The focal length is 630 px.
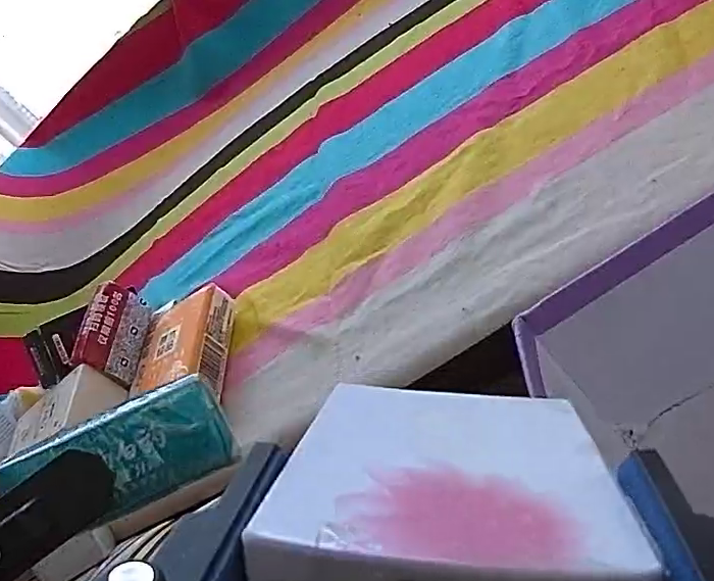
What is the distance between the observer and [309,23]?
65.8 centimetres

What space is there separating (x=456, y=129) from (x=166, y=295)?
248mm

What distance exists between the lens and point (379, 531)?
0.315 feet

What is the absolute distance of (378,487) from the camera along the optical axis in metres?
0.11

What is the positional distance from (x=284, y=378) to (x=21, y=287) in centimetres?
48.9

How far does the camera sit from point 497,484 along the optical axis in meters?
0.11

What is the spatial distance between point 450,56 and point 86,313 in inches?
11.65

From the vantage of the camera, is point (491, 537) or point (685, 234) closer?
point (491, 537)

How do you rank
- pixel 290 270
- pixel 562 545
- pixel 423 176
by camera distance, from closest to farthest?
1. pixel 562 545
2. pixel 423 176
3. pixel 290 270

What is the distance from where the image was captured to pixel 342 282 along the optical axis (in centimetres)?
31.6

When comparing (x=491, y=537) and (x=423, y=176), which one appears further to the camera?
(x=423, y=176)

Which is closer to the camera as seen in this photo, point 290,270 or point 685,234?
point 685,234

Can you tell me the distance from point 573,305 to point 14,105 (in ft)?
3.31

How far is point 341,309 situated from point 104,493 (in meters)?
0.17

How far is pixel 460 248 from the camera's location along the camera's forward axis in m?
0.28

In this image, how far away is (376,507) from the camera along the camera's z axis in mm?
104

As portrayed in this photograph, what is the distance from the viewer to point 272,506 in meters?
0.10

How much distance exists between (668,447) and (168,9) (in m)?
0.72

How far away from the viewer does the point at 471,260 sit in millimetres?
265

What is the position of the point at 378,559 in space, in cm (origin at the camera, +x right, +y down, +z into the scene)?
(0.2, 4.0, 8.9)

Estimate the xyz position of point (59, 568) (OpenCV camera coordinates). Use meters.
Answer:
(-0.164, 0.145, 0.285)

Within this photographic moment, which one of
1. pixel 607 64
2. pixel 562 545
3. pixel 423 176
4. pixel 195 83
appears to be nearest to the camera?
pixel 562 545

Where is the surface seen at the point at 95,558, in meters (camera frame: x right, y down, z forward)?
(-0.143, 0.138, 0.291)
